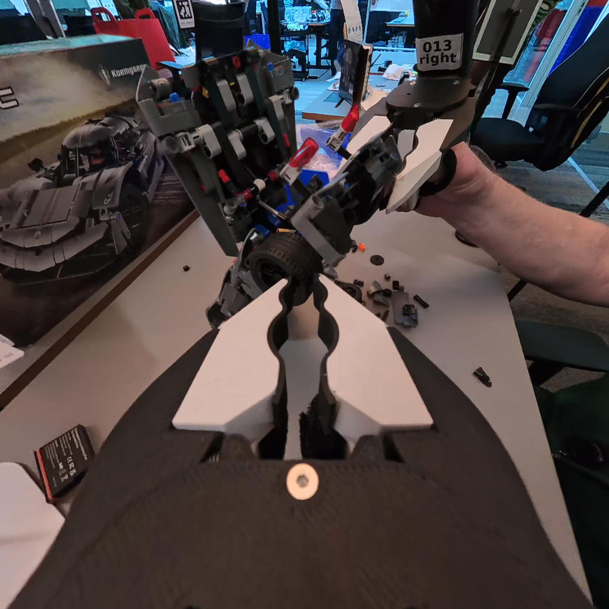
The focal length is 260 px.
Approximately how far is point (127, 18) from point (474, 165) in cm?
306.1

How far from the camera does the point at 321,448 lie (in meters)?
0.26

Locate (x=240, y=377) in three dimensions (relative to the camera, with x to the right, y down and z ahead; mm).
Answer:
(-19, 22, 75)

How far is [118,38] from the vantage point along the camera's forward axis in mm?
354

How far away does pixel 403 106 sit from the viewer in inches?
9.33

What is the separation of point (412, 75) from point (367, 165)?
2.42 metres

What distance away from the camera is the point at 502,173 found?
236.6 centimetres

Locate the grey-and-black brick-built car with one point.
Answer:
(263, 230)

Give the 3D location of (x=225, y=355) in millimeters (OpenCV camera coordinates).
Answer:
(-25, 17, 82)

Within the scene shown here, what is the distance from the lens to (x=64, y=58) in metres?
0.30

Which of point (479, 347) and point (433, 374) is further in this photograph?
point (479, 347)

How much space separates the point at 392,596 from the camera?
37 mm

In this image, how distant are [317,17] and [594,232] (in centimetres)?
631.6

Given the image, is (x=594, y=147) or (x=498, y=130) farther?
(x=594, y=147)

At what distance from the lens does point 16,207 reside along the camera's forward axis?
0.29m

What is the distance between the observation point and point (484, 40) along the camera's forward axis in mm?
1157

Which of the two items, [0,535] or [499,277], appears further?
[499,277]

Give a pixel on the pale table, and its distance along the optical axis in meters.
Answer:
(132, 346), 0.342 meters

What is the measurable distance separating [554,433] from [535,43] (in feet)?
18.01
